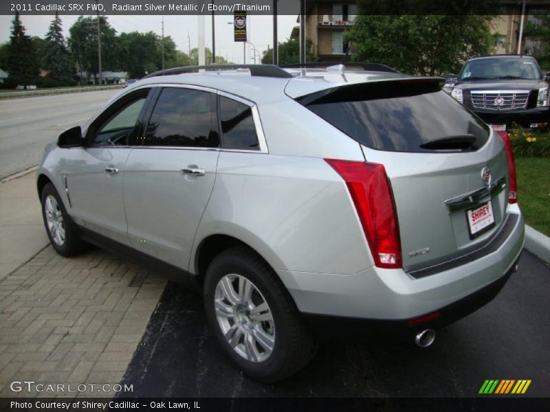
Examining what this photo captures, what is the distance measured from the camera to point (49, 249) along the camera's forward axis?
5316 mm

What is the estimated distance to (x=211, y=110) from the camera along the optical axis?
3215 millimetres

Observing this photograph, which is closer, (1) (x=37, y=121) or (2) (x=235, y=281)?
(2) (x=235, y=281)

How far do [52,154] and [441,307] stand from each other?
395 cm

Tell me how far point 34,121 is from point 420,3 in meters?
18.1

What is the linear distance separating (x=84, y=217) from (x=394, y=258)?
3007 mm

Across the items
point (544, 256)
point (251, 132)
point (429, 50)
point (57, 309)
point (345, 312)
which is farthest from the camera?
point (429, 50)

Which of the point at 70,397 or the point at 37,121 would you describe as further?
the point at 37,121

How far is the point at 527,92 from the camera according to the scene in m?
10.0

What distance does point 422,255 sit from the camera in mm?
2453

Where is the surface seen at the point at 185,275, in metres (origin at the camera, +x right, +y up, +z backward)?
(-0.60, -0.46, -3.31)

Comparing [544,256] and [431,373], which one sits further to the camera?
[544,256]

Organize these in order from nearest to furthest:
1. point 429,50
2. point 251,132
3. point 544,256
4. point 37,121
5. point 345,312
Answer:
point 345,312, point 251,132, point 544,256, point 37,121, point 429,50

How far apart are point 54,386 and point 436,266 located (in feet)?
7.45

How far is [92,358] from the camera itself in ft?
10.5

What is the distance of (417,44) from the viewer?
83.6 feet

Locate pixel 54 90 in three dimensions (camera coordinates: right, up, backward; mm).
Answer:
(-22393, 11703, -50719)

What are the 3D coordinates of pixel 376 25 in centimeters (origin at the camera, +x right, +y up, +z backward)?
(534, 950, -2627)

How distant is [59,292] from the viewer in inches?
166

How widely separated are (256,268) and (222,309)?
510 millimetres

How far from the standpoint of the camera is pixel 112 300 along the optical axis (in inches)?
160

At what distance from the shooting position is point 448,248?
256cm

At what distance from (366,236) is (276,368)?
0.96m
